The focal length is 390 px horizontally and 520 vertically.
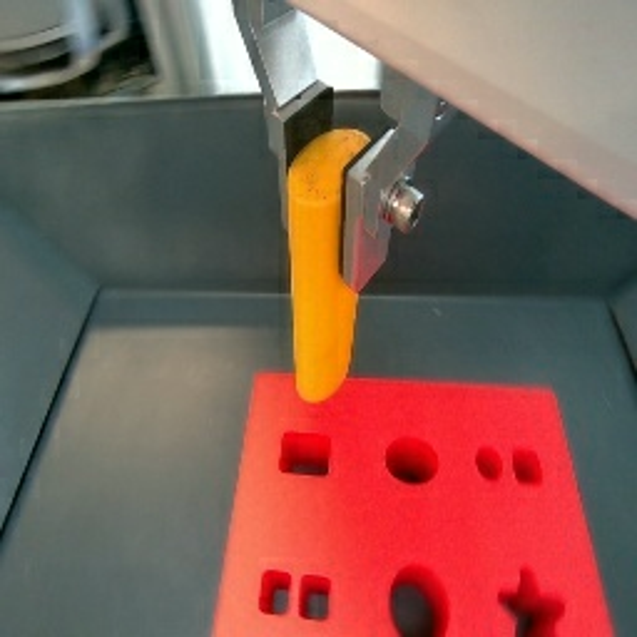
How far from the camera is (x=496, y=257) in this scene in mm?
372

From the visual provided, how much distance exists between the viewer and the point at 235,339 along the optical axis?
15.36 inches

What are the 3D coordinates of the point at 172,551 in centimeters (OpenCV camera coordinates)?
(-10.8, 13.7, 30.1)

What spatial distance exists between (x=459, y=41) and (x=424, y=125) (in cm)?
3.7

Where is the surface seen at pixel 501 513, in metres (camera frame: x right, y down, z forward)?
(0.124, 0.096, 0.252)

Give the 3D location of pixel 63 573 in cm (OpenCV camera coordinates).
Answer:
(-19.2, 14.9, 29.8)

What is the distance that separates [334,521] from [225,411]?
0.140 m

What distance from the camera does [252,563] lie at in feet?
0.812

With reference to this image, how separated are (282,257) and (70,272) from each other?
0.752 feet

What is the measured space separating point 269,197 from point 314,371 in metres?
0.209

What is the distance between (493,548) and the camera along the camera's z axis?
243 millimetres

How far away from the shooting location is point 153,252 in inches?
15.76

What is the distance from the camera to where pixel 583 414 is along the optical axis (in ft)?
1.085

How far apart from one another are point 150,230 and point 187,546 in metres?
0.227

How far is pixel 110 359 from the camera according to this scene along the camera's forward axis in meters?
0.388

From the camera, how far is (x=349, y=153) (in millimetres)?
130

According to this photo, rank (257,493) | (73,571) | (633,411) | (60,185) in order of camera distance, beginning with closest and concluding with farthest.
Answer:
(257,493) < (73,571) < (633,411) < (60,185)

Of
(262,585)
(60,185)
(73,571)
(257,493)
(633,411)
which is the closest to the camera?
(262,585)

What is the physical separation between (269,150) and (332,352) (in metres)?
0.210

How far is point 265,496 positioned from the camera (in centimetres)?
26.7

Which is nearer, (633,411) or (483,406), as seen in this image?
(483,406)

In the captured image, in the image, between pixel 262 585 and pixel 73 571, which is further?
pixel 73 571
